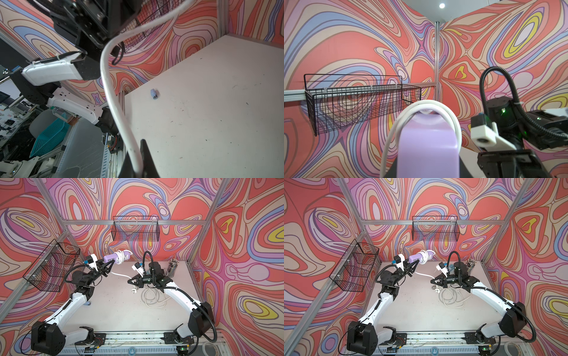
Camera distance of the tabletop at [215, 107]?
about 36.1 cm
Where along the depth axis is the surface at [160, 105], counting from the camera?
about 49.7 cm
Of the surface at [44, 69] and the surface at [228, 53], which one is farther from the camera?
the surface at [228, 53]
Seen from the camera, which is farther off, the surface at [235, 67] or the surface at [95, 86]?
the surface at [95, 86]
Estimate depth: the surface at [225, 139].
about 29.3 cm
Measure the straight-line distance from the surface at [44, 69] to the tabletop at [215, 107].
about 55.6 cm
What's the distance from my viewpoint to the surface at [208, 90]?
about 41.5 cm
